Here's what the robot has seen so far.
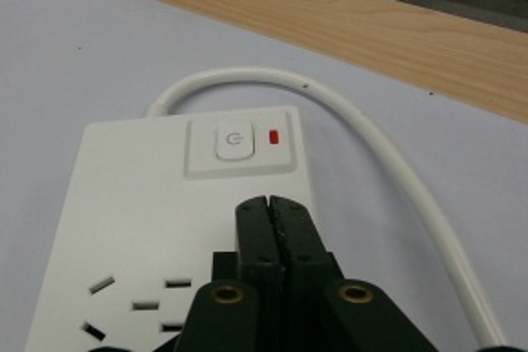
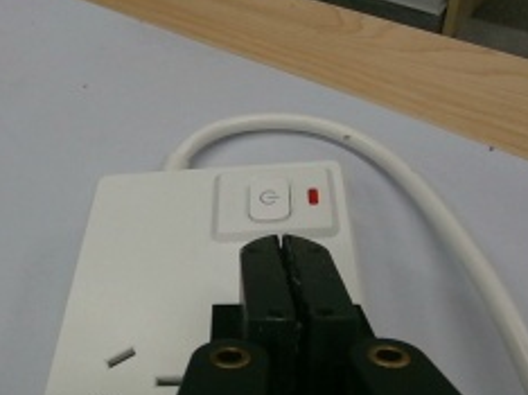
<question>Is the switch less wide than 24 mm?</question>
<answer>Yes.</answer>
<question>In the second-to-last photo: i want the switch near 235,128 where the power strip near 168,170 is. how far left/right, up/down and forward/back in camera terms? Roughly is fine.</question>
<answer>Left 23 mm, down 15 mm and back 4 mm.</answer>
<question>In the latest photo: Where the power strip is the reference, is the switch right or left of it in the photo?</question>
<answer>Right.</answer>
